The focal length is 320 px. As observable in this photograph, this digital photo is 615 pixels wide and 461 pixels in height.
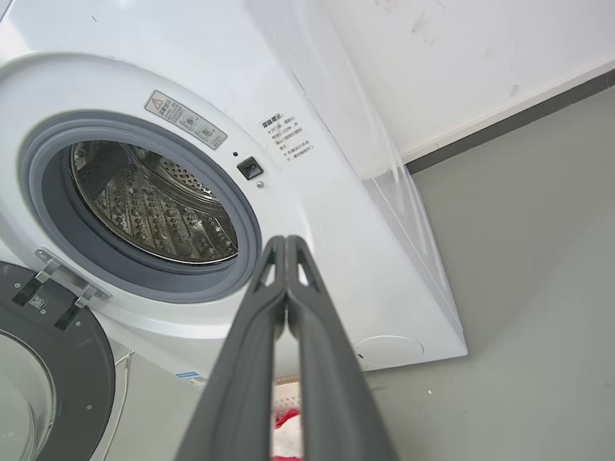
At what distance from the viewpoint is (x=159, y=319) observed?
0.58 m

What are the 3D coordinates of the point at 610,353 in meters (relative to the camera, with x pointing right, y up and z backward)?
(0.427, -0.174, -0.458)

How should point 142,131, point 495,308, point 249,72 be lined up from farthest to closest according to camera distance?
point 495,308, point 142,131, point 249,72

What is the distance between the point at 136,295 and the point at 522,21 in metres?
0.99

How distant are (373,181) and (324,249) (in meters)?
0.10

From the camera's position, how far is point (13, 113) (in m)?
0.32

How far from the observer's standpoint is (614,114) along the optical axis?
0.73 meters

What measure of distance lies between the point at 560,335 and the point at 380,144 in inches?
16.69

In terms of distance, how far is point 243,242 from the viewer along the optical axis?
417mm

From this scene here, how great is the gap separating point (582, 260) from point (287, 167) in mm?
565

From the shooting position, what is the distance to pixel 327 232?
1.225 ft

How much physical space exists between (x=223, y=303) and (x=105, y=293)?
225 millimetres

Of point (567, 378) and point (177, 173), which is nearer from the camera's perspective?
point (567, 378)

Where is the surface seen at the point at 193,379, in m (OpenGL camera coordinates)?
(-0.274, -0.356, -0.731)

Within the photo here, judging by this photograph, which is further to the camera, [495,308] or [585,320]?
[495,308]

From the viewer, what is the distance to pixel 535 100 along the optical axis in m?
0.81

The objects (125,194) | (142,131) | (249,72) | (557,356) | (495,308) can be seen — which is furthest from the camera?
(125,194)

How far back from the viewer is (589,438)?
0.41 m

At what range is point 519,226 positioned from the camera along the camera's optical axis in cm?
67.8

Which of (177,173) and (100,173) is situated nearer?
(100,173)

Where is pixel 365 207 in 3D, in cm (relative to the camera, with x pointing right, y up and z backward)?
(6.1, 2.6, -34.6)

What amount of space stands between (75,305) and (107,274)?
79 mm

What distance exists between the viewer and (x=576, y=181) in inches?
26.45
